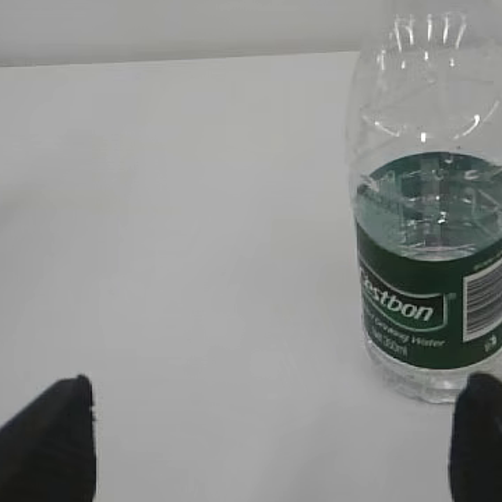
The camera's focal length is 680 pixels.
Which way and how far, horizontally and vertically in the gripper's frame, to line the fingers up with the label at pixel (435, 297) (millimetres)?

60 mm to the right and 36 mm down.

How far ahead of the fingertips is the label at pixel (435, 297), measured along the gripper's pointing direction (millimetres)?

106 mm.

